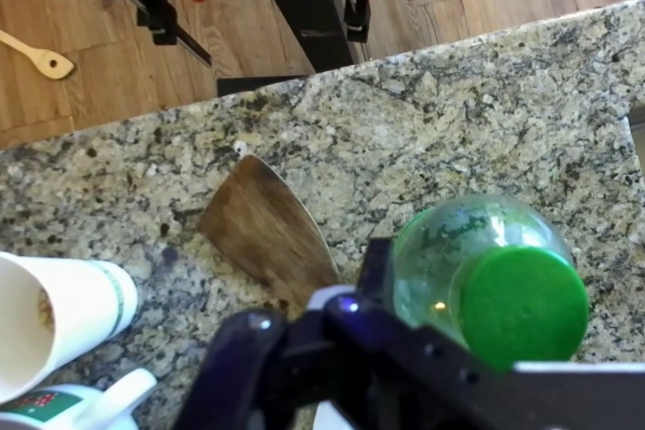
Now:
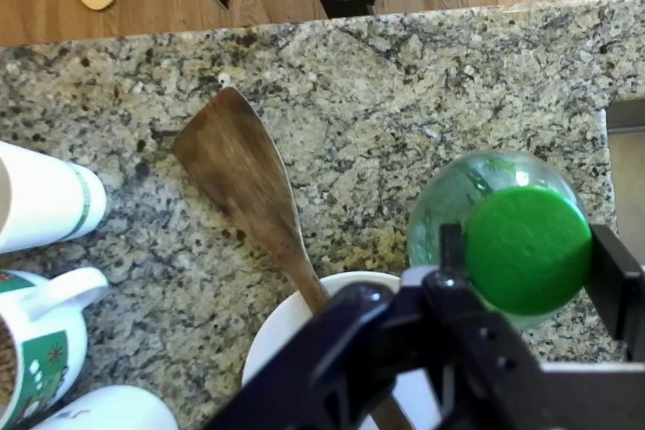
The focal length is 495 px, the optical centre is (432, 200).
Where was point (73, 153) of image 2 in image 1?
[93, 249]
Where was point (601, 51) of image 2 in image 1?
[614, 60]
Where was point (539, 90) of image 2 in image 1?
[560, 108]
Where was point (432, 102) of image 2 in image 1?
[455, 137]
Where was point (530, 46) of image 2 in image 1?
[544, 65]
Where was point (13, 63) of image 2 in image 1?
[15, 165]
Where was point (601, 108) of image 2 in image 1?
[623, 116]
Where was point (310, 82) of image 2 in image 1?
[329, 136]
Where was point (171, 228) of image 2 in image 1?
[210, 310]
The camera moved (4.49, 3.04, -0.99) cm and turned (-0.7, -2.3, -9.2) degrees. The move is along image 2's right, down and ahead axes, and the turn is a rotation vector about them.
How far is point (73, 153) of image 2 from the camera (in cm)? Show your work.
Same point in image 1: (93, 249)
Lens distortion: small
Corrected for the turn = (93, 249) rotated by (0.7, 2.3, 9.2) degrees = (119, 190)
Parallax in x = 119 − 73 = 46 px
Pixels from centre = 119 − 432 = -313 px
Depth = (focal length × move right − pixels from centre × move ahead) ÷ parallax = (495 × 4.49 − (-313) × (-0.99)) ÷ 46 = (2222.55 − 309.87) ÷ 46 = 1912.68 ÷ 46 = 41.6 cm
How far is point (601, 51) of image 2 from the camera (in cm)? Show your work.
Same point in image 1: (614, 60)
Lens distortion: small
Corrected for the turn = (614, 60) rotated by (0.7, 2.3, 9.2) degrees = (659, 84)
Parallax in x = 659 − 601 = 58 px
Pixels from centre = 659 − 432 = 227 px
Depth = (focal length × move right − pixels from centre × move ahead) ÷ parallax = (495 × 4.49 − 227 × (-0.99)) ÷ 58 = (2222.55 − (-224.73)) ÷ 58 = 2447.28 ÷ 58 = 42.2 cm
